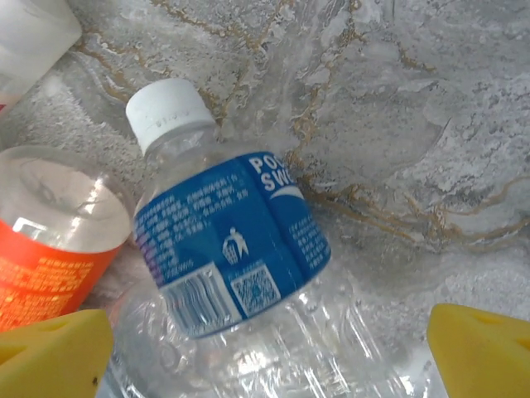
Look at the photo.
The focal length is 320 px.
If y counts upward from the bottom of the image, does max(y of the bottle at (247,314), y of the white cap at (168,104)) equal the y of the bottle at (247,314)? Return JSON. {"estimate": "no"}
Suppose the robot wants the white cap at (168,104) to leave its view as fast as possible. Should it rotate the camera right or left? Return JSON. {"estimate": "right"}
